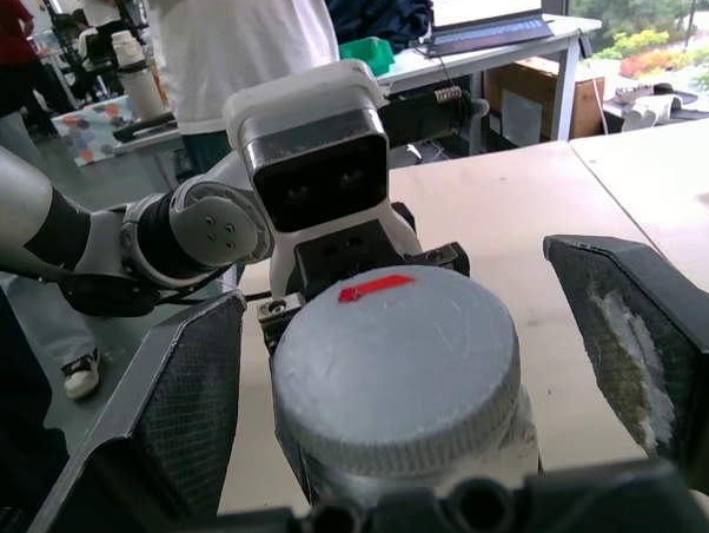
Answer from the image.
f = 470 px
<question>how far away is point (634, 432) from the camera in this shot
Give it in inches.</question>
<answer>2.9</answer>
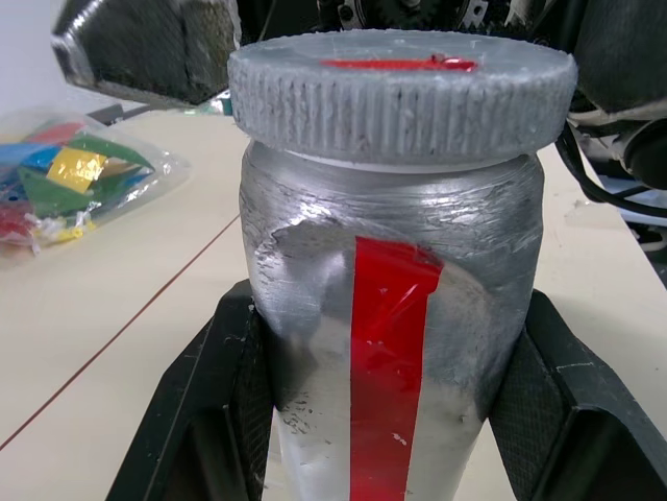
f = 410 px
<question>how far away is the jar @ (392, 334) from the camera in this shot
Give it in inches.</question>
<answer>2.4</answer>
